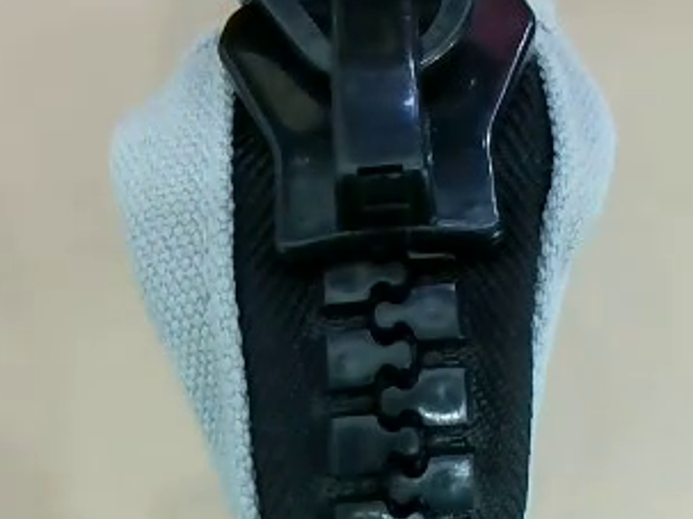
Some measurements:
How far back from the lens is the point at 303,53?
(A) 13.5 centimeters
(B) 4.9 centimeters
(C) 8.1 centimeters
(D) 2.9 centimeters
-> (C)
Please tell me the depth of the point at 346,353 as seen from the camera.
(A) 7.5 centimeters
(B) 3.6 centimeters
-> (A)
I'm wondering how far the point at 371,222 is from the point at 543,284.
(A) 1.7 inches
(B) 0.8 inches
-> (B)
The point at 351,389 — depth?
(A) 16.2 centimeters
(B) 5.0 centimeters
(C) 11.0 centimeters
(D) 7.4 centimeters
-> (D)
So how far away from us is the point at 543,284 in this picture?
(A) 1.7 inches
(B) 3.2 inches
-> (B)
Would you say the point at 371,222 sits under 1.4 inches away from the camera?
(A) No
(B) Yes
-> (A)
